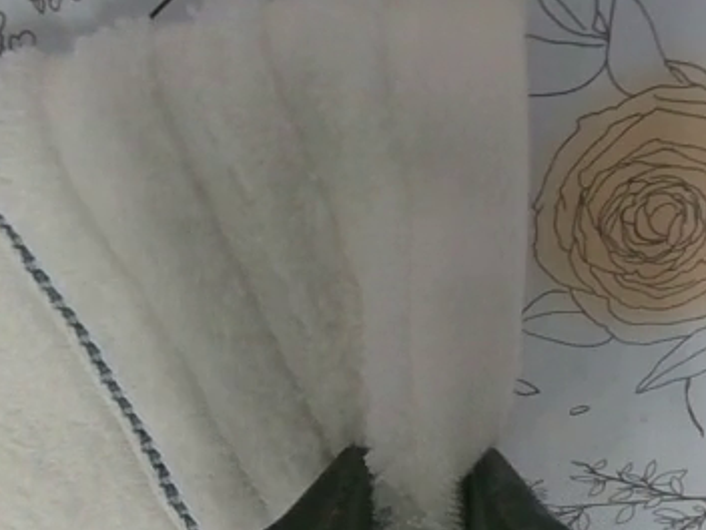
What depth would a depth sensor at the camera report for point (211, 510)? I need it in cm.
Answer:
15.0 cm
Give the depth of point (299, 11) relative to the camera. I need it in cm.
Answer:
11.3 cm
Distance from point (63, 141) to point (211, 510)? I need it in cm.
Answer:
6.7 cm
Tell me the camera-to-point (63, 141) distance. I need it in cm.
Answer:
12.0 cm
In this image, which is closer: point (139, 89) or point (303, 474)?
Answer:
point (139, 89)
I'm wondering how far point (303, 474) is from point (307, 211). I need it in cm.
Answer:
4.7 cm
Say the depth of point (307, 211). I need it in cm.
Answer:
12.3 cm
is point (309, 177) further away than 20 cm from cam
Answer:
no
